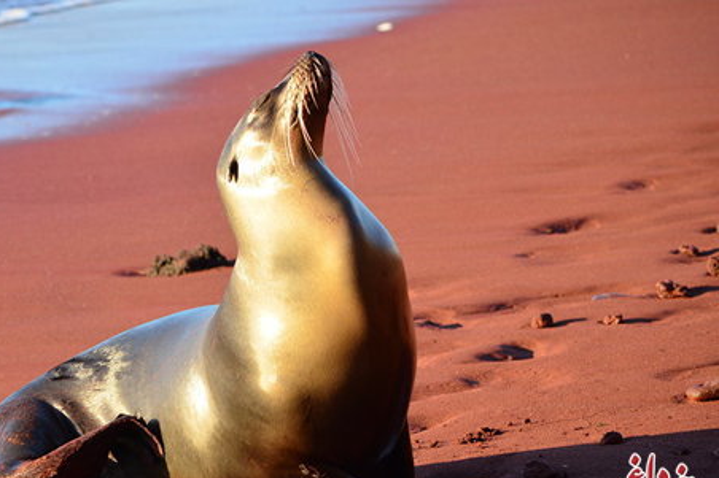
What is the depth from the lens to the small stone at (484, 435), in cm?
916.4
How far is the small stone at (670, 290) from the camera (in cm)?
1168.4
